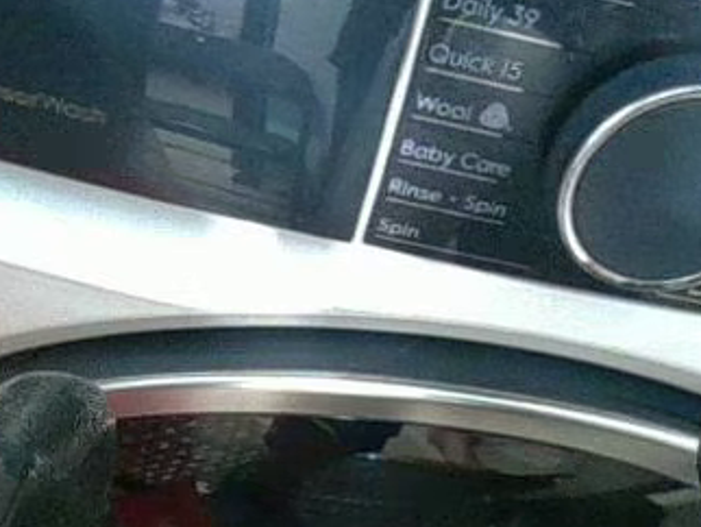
distance from the point at [25, 410] to the round programme dial @ [680, 175]:
15.1 centimetres
distance from the point at [351, 25] to the point at [207, 86]:
3.5 centimetres
distance from the point at [273, 319] to the point at [55, 118]:
8.0 centimetres
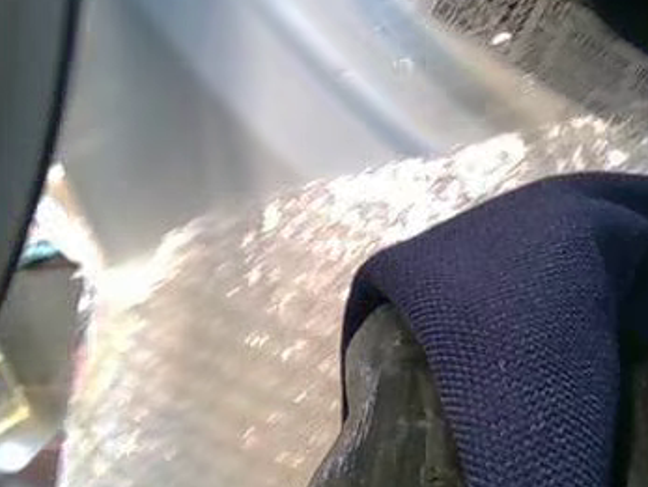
distance from the point at [585, 445] to the cloth @ [613, 292]:
2.3 centimetres
distance from the point at [467, 222] to the point at [475, 17]:
11.1 centimetres
distance from the point at [279, 342] to the point at [174, 292]:
3.2 centimetres
